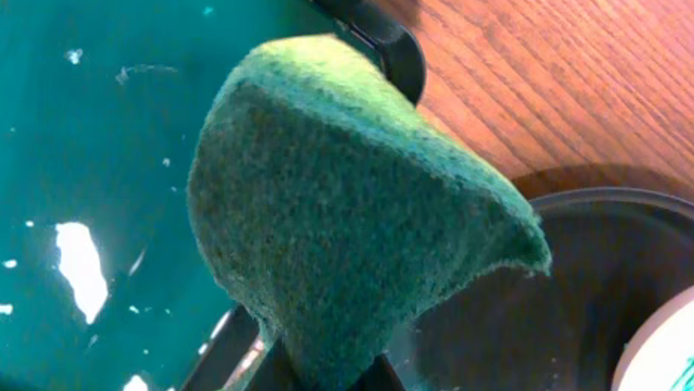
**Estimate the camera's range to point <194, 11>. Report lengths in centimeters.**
Roughly 22.0 cm.

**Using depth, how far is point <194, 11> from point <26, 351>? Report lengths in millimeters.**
190 mm or so.

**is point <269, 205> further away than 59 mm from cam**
Yes

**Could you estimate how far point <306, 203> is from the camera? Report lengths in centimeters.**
Looks like 7.5 cm.

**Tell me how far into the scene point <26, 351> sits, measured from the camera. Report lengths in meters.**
About 0.238 m from the camera.

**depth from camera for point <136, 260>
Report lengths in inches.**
9.5 in, roughly.

